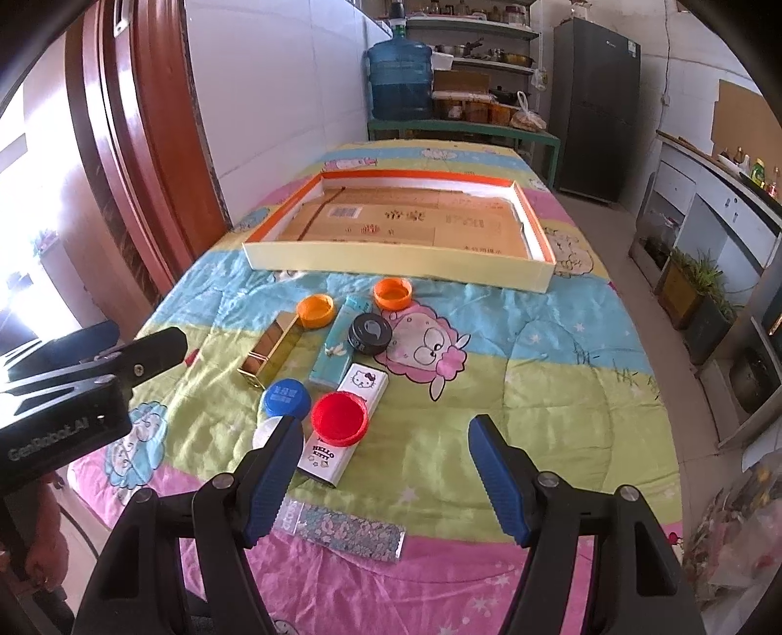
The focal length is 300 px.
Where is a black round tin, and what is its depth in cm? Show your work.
Pixel: (370, 333)
Edges: (351, 323), (388, 345)
Apparent size = √((388 − 351)² + (345 − 323)²) = 43 px
Physical size ≈ 2.9 cm
Distance from the camera = focal length × physical size ÷ apparent size = 300 × 2.9 ÷ 43 = 20.2 cm
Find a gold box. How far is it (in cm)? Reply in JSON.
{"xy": [271, 344], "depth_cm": 20.4}
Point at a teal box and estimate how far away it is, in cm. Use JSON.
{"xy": [339, 342], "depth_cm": 20.5}
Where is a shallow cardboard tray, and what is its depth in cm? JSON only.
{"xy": [391, 266], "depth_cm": 25.9}
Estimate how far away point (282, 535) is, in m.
0.130
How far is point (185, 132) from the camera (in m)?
0.245
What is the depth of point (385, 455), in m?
0.161
